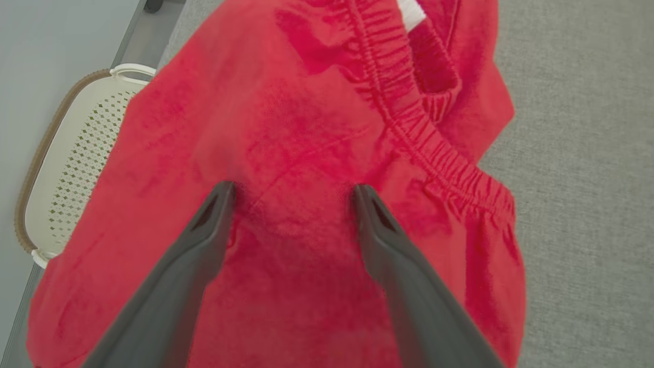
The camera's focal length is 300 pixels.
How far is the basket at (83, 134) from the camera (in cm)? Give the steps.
Real size: about 32.1 cm
Edge pixels: (24, 248), (120, 65)
Size in the image = sqrt((120 - 24)^2 + (248 - 65)^2) = 207 px
Depth = focal length * real size / size in the image = 300 * 32.1 / 207 = 46.5 cm
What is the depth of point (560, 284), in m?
0.142
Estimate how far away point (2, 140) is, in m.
0.412
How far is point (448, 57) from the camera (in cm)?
13.1
